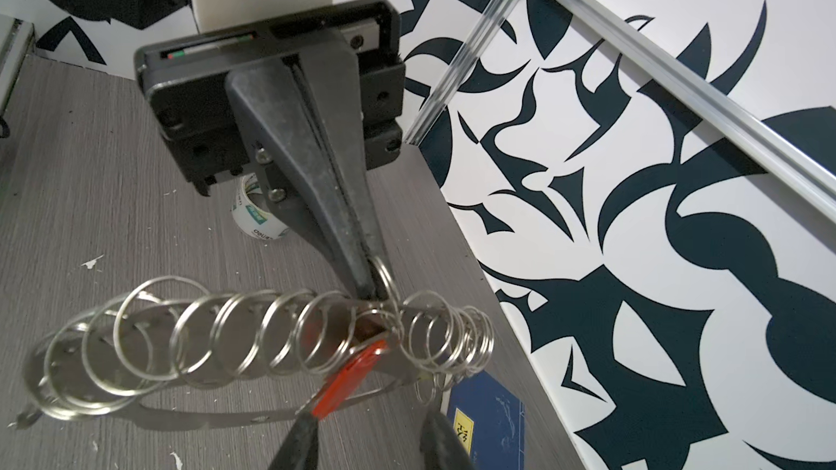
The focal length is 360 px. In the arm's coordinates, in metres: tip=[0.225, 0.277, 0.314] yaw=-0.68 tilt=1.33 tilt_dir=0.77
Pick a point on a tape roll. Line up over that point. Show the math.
Tape roll: at (251, 214)
Where the gripper would land: below the image
Gap right in the image: about -0.039 m
Gap up in the image: about 0.318 m
Image right, in the arm's axes = (cos(yaw), sin(yaw)) = (cos(-0.68), sin(-0.68)) = (0.778, -0.629)
Image up, in the arm's axes = (-sin(yaw), cos(yaw)) = (0.629, 0.778)
Move = gap right * image right + gap up * image up = -0.039 * (0.778, -0.629) + 0.318 * (0.629, 0.778) = (0.170, 0.272) m
Target = tip + move = (0.225, 0.277) + (0.170, 0.272) = (0.395, 0.549) m
Distance to move = sqrt(0.170^2 + 0.272^2) = 0.321 m
Lined up to begin with (within 0.02 m)? 0.321 >= 0.02, so no
